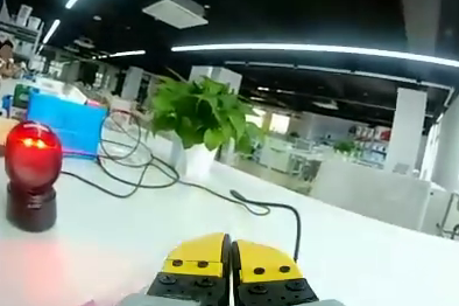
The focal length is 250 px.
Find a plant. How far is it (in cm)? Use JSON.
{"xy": [203, 111], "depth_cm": 68.2}
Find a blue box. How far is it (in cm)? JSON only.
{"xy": [77, 123], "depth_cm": 53.2}
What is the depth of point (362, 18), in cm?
280.8
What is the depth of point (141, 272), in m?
0.237
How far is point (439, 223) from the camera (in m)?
1.652
